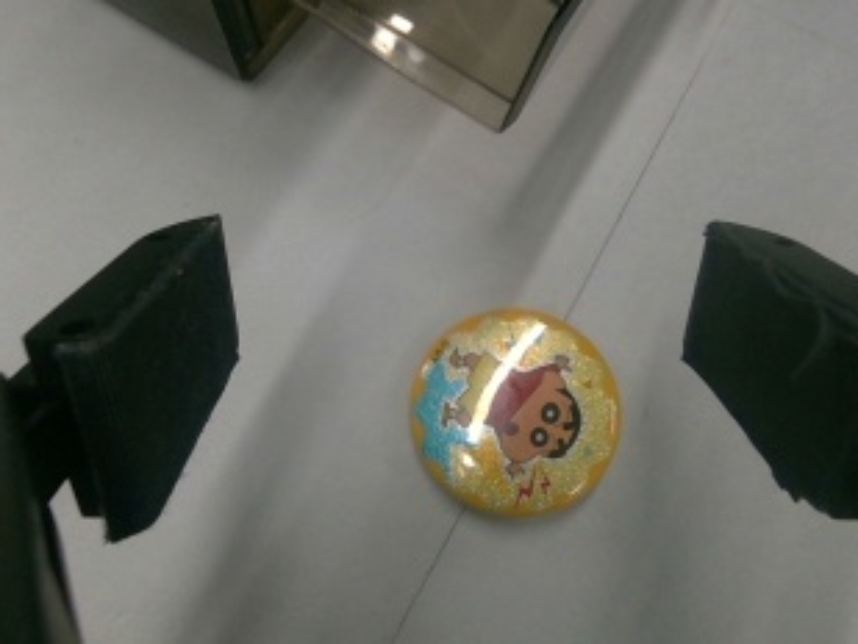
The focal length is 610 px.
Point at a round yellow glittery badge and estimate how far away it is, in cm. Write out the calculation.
Position in the image: (515, 398)
Opposite edges: (412, 412), (620, 412)
Apparent size = 620 - 412 = 208 px
True size: about 4.3 cm
Depth = focal length * true size / apparent size = 610 * 4.3 / 208 = 12.6 cm
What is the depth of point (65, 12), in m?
0.16
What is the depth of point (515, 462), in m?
0.12
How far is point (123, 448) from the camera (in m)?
0.07
